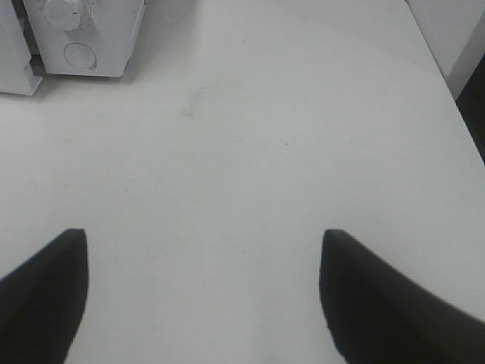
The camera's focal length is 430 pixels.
- wrist cam: the microwave near x=9, y=14 above or below the jaws' center line, how far
(in millimetres) Use a full sentence.
- In the gripper frame, the vertical correction needed to align with the microwave near x=9, y=14 is 37 mm up.
- Still short of the microwave near x=9, y=14 after the jaws advance 200 mm straight ahead?
- yep
- Give the lateral move that would center the gripper on the microwave near x=9, y=14. (in millimetres) Use a full sentence.
- Taken left-right from the claw, the microwave near x=9, y=14 is located 197 mm left.
